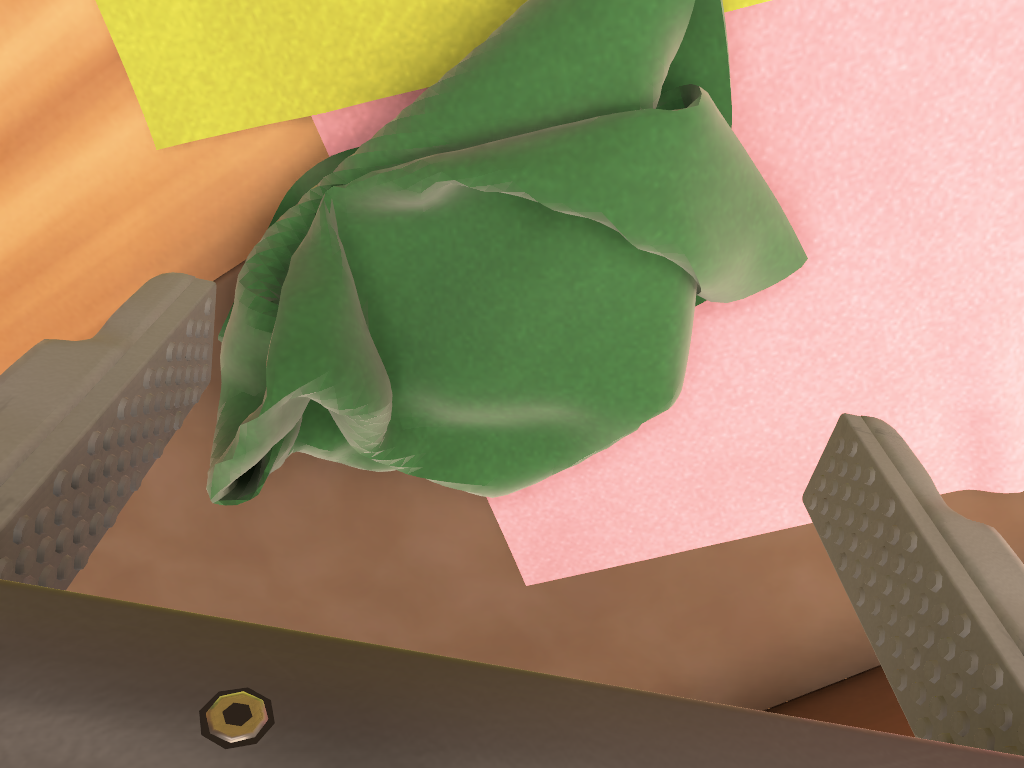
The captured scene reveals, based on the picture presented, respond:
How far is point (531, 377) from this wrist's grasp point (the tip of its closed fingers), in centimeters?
10.7

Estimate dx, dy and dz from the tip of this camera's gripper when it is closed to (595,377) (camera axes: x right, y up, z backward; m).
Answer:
(0.022, 0.004, -0.104)

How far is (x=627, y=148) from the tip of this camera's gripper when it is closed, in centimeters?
9.3

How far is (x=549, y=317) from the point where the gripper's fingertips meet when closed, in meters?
0.10

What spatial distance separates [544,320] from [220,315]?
11.2 centimetres

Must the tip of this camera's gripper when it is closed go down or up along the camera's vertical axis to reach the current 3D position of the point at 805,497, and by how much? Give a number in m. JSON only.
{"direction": "down", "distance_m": 0.019}

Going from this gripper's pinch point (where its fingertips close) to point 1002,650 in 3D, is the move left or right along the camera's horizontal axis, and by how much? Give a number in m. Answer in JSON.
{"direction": "right", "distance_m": 0.056}

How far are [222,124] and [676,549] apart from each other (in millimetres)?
219

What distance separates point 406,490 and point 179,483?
0.09m

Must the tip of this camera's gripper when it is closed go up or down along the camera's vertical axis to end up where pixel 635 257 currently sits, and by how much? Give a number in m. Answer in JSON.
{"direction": "up", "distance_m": 0.038}

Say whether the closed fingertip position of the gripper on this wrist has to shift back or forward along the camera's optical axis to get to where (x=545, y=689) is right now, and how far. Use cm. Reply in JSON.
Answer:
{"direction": "back", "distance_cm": 8.8}

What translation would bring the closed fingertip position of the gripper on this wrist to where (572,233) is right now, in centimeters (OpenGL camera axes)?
(1.4, 4.4, -8.6)

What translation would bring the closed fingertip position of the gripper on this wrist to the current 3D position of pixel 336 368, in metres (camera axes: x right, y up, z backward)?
(-0.049, 0.006, -0.073)

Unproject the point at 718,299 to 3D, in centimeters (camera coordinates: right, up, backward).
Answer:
(6.3, 2.6, -26.1)

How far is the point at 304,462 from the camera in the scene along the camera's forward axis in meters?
0.31

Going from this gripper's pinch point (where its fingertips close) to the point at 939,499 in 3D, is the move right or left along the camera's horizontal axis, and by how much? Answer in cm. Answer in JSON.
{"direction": "right", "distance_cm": 6.4}

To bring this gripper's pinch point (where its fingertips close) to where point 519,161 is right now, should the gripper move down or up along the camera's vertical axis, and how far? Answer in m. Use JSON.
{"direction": "up", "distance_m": 0.059}

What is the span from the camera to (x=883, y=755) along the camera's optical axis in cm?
6.6

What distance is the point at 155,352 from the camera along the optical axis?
0.391ft

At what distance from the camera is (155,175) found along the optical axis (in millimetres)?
265
